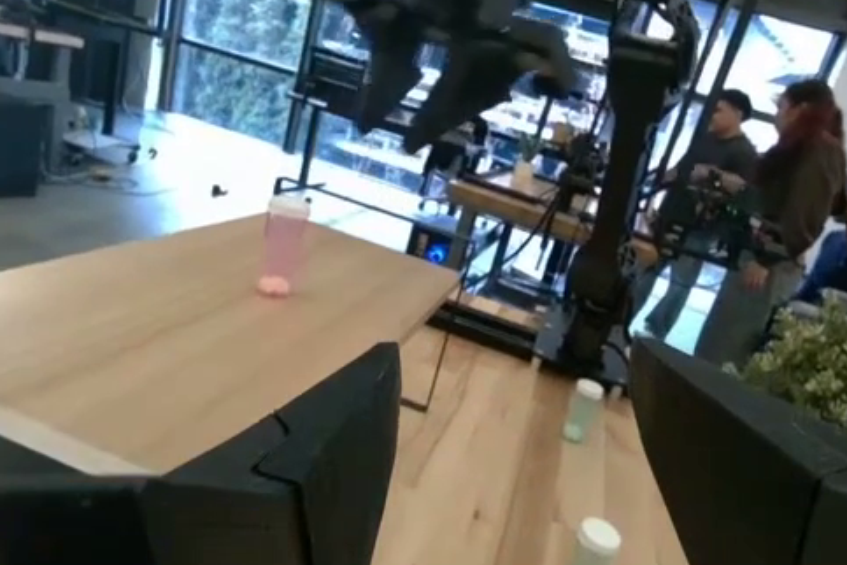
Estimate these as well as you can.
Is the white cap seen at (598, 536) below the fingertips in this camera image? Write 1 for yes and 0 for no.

1

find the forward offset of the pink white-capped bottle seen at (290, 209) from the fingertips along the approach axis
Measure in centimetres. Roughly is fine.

24

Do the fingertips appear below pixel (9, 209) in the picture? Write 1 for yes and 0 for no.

1

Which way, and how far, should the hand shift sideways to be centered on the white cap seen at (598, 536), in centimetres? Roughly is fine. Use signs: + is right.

8

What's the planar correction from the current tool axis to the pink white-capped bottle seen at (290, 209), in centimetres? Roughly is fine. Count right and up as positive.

(-12, -3)

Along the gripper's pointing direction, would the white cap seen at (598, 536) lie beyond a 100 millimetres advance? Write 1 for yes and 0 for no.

1

